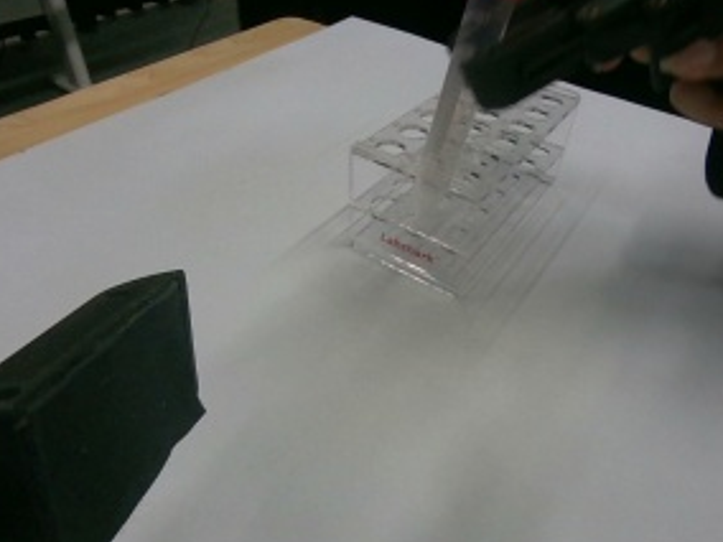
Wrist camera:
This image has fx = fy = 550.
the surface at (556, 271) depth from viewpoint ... 34.1 cm.
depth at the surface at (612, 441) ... 25.1 cm.
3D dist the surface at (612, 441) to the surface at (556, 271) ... 12.1 cm.
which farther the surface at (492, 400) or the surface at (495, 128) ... The surface at (495, 128).
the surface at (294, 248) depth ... 35.3 cm.
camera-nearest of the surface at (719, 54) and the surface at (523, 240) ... The surface at (719, 54).
